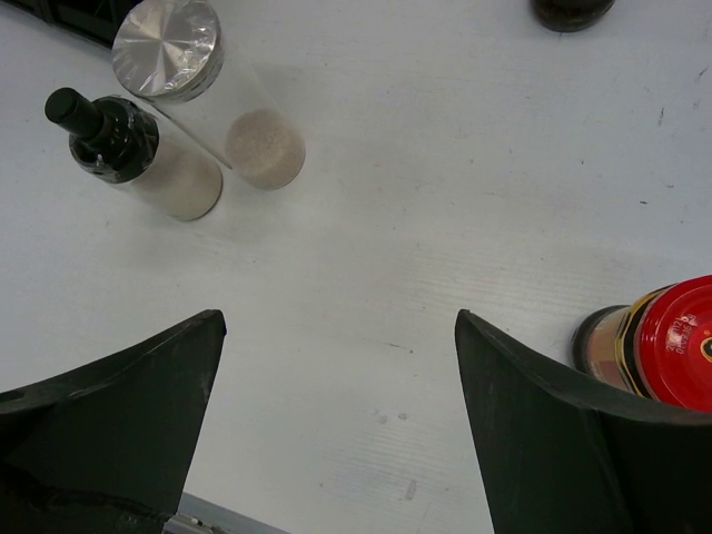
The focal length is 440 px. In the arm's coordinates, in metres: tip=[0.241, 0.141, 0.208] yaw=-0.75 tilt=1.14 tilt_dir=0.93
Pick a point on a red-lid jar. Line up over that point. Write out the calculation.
Red-lid jar: pixel (649, 347)
Spot straight below the gripper: (408, 353)
Gap right in the picture ≈ 0.117 m
Gap up in the picture ≈ -0.006 m
Picture right, in the arm's axes = (cos(yaw), sin(yaw)) = (cos(-0.75), sin(-0.75)) = (0.732, -0.682)
Picture up, in the arm's axes = (-sin(yaw), cos(yaw)) = (0.682, 0.732)
Move = gap right × picture right + gap up × picture up = 0.117 × (0.732, -0.682) + (-0.006) × (0.682, 0.732) = (0.082, -0.084) m
New position = tip + move = (0.241, 0.141) + (0.082, -0.084) = (0.323, 0.057) m
Distance to move = √(0.082² + (-0.084)²) = 0.117 m
Lined up already (within 0.02 m)? 0.117 ≥ 0.02, so no
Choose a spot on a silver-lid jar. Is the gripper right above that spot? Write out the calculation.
Silver-lid jar: pixel (174, 60)
Spot straight below the gripper: (408, 353)
Gap right in the picture ≈ -0.107 m
Gap up in the picture ≈ 0.153 m
Picture right, in the arm's axes = (cos(yaw), sin(yaw)) = (cos(-0.75), sin(-0.75)) = (0.732, -0.682)
Picture up, in the arm's axes = (-sin(yaw), cos(yaw)) = (0.682, 0.732)
Move = gap right × picture right + gap up × picture up = -0.107 × (0.732, -0.682) + 0.153 × (0.682, 0.732) = (0.026, 0.185) m
New position = tip + move = (0.241, 0.141) + (0.026, 0.185) = (0.267, 0.326) m
Distance to move = √(0.026² + 0.185²) = 0.187 m
Lined up (within 0.02 m)? 0.187 ≥ 0.02, so no
